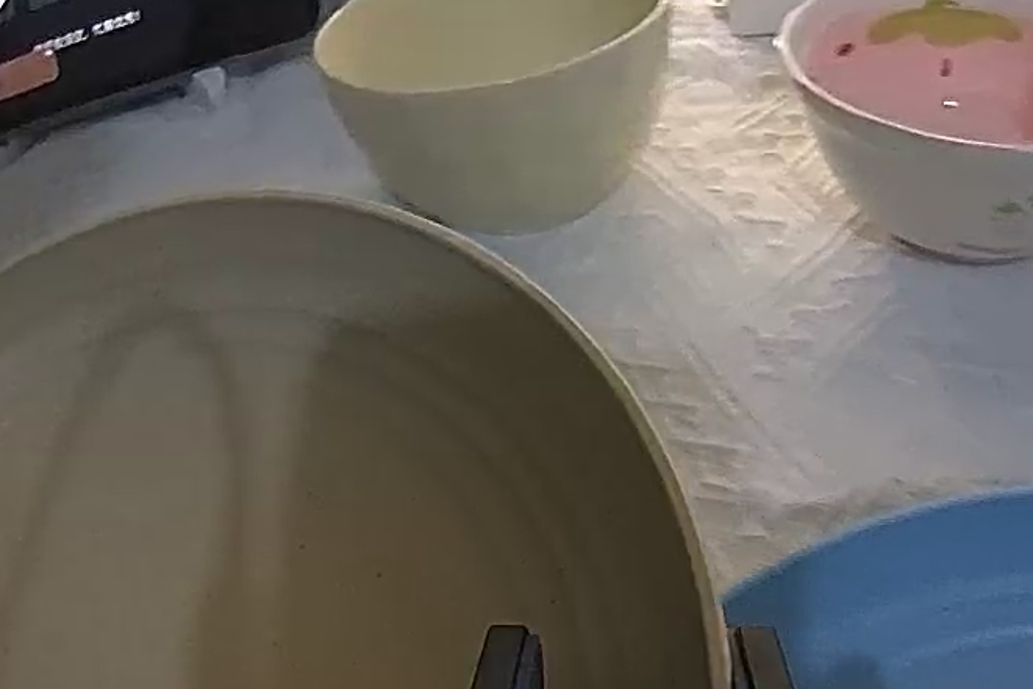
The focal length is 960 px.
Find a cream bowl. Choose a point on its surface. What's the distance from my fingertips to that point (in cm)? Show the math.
Where the fingertips would meet: pixel (635, 664), depth ≈ 12.9 cm
Cream bowl: pixel (418, 66), depth ≈ 33.3 cm
Forward = object depth − fingertip depth = 33.3 − 12.9 = 20.4 cm
Right of the fingertips ≈ -7.8 cm
Down from the fingertips ≈ -15.9 cm
Distance = √(forward² + right² + down²) = √(20.4² + (-7.8)² + (-15.9)²) = 27.0 cm
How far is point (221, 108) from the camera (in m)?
0.402
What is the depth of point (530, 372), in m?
0.144
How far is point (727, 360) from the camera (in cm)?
26.0
